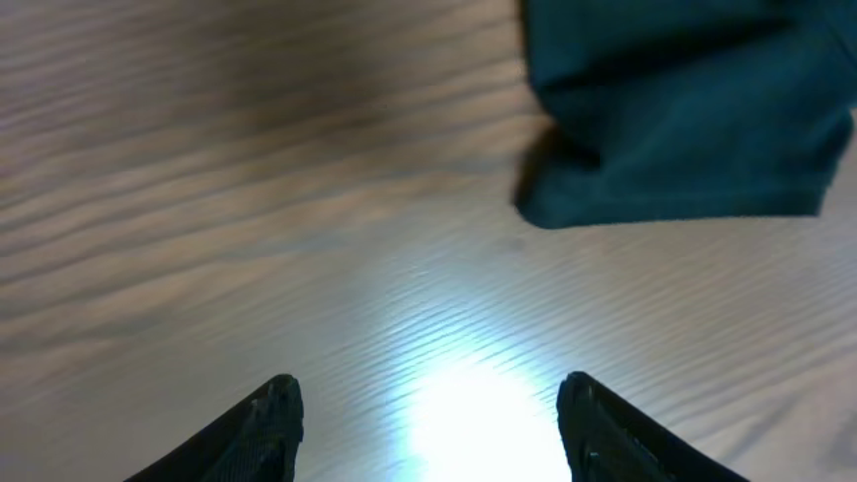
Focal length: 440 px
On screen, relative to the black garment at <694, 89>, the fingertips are lower.
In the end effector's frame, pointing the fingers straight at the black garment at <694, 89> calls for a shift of 130 mm right and 46 mm up.
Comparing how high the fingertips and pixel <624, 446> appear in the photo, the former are higher.
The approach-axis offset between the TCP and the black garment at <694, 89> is 155 mm.
